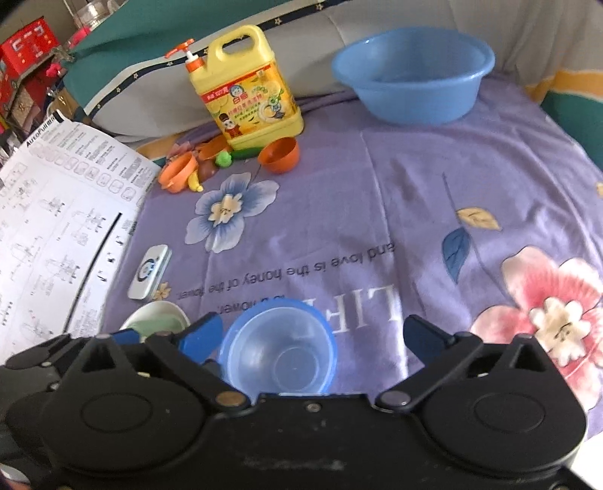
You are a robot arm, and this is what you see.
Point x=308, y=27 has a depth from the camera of 43.3cm.
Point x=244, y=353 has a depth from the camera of 23.9cm.
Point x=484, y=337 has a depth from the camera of 19.6cm.
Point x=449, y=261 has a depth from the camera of 24.3cm.
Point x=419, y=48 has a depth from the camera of 41.4cm.
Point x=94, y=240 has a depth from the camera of 48.2cm.
